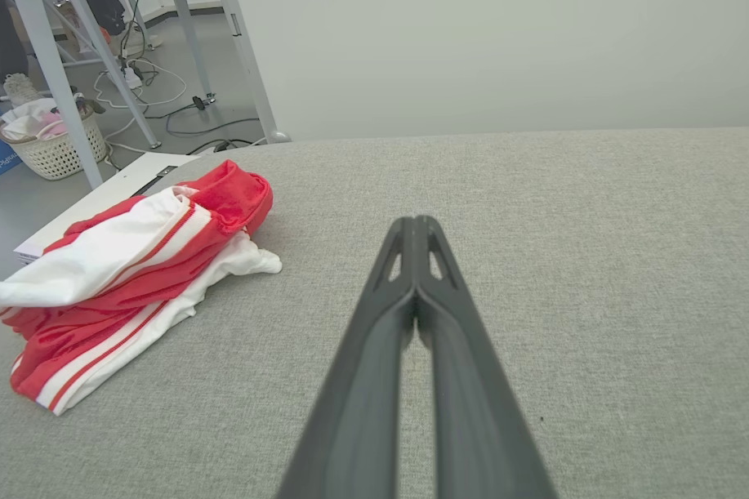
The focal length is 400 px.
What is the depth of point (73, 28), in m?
2.158
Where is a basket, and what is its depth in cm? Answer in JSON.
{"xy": [49, 155], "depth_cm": 111.1}
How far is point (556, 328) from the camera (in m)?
0.240
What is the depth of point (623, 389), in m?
0.210
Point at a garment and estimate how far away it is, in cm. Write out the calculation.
Pixel: (118, 282)
Edge pixels: (26, 343), (271, 196)
Span in pixels = √((271 − 26)² + (343 − 196)²) = 286 px
True span ≈ 17.7 cm
Depth = focal length × true span ÷ span in pixels = 400 × 17.7 ÷ 286 = 24.8 cm
